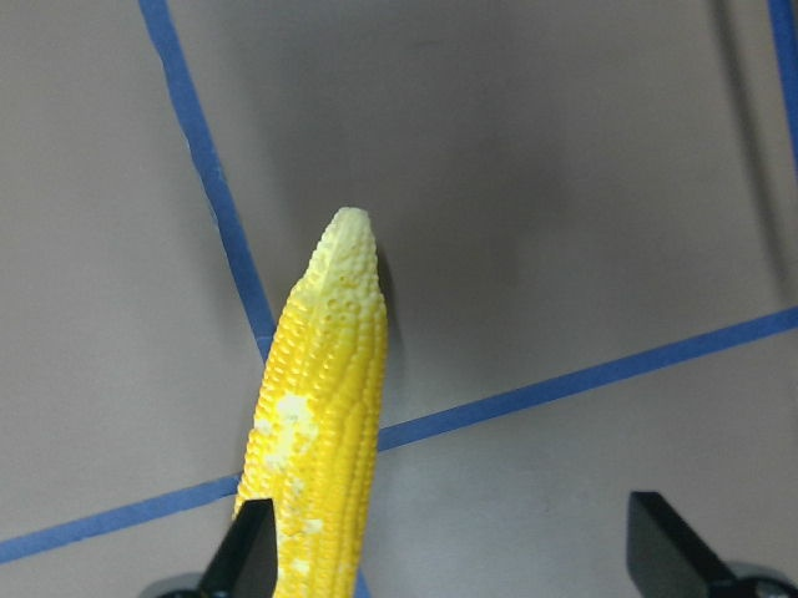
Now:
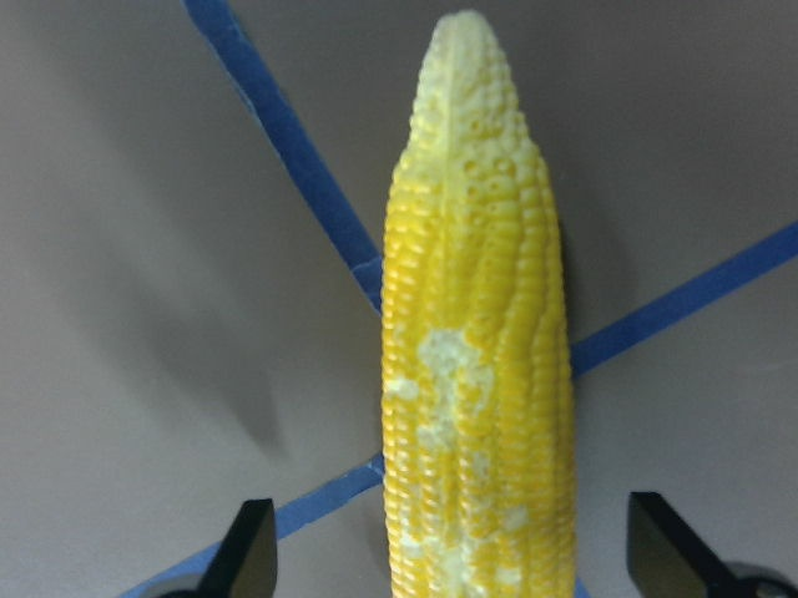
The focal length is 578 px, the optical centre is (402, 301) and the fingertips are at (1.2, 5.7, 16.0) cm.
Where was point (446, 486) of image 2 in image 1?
[273, 496]
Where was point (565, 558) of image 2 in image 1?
[343, 564]
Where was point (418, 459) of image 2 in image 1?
[261, 475]
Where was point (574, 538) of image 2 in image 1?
[355, 553]
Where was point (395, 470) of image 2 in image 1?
[246, 480]
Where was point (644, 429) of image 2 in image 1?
[433, 495]
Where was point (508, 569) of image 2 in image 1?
[301, 561]
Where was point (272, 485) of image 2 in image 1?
[162, 476]
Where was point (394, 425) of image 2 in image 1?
[252, 450]
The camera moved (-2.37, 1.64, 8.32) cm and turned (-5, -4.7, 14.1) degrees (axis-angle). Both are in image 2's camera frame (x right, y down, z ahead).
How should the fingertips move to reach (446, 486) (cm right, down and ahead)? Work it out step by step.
Same point in image 1: (273, 496)
Lens distortion: small
Corrected for the turn = (273, 496) rotated by (5, 4.7, -14.1) degrees = (367, 459)
Shift in x = 367 - 446 = -79 px
Pixels from centre = 367 - 402 = -35 px
Depth = (focal length * move right - pixels from centre * move ahead) / shift = (578 * (-2.37) - (-35) * 8.32) / (-79) = (-1369.86 - (-291.2)) / (-79) = -1078.66 / (-79) = 13.7 cm
Right of the camera = (x - centre x) * depth / focal length = (446 - 402) * 13.7 / 578 = 1.0 cm
Down from the camera = (y - centre y) * depth / focal length = (486 - 301) * 13.7 / 578 = 4.4 cm
From the fingertips = (right, down, depth) - fingertips = (1.0, 4.4, 13.7) - (1.2, 5.7, 16.0) = (-0.2, -1.3, -2.3) cm
Between the fingers? maybe
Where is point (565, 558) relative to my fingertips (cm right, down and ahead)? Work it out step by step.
Same point in image 1: (343, 564)
Lens distortion: small
Corrected for the turn = (343, 564) rotated by (5, 4.7, -14.1) degrees = (449, 506)
Shift in x = 449 - 565 = -116 px
Pixels from centre = 449 - 402 = 47 px
Depth = (focal length * move right - pixels from centre * move ahead) / shift = (578 * (-2.37) - 47 * 8.32) / (-116) = (-1369.86 - 391.04) / (-116) = -1760.9 / (-116) = 15.2 cm
Right of the camera = (x - centre x) * depth / focal length = (565 - 402) * 15.2 / 578 = 4.3 cm
Down from the camera = (y - centre y) * depth / focal length = (558 - 301) * 15.2 / 578 = 6.8 cm
From the fingertips = (right, down, depth) - fingertips = (4.3, 6.8, 15.2) - (1.2, 5.7, 16.0) = (3.1, 1.1, -0.8) cm
Between the fingers? maybe
